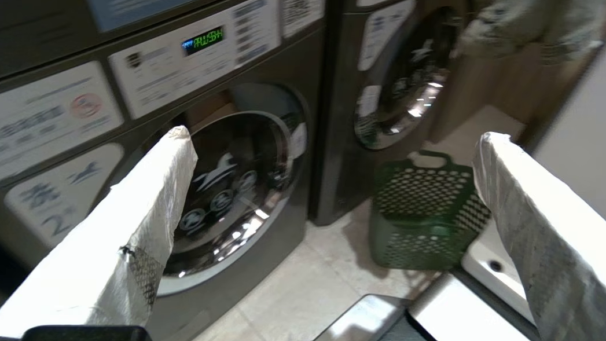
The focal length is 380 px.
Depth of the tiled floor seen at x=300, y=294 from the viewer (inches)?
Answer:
The z-distance from the camera to the tiled floor seen at x=300, y=294 is 51.3 inches.
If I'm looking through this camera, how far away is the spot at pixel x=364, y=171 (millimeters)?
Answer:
The distance from the camera to the spot at pixel x=364, y=171 is 1330 millimeters.
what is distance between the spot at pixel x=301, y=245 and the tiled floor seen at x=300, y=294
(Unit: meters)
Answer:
Going straight from the spot at pixel x=301, y=245 to the tiled floor seen at x=300, y=294 covers 0.191 meters.
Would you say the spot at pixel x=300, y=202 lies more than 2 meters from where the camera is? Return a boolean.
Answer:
False
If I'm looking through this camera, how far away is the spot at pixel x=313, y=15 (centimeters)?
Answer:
The depth of the spot at pixel x=313, y=15 is 69.8 centimeters.
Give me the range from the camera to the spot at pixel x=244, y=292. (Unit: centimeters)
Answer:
From where the picture was taken, the spot at pixel x=244, y=292 is about 122.6 centimeters away.
